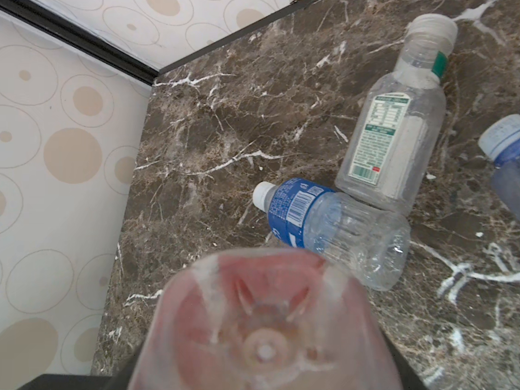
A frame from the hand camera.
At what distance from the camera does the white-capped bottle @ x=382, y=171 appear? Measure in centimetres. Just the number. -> 24.7
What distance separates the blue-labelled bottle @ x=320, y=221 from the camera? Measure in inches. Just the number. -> 10.7
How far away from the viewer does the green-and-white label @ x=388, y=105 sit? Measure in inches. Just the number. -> 10.2
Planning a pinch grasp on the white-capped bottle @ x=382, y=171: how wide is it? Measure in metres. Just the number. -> 0.065
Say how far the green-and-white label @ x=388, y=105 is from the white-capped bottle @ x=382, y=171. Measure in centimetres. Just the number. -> 5.2
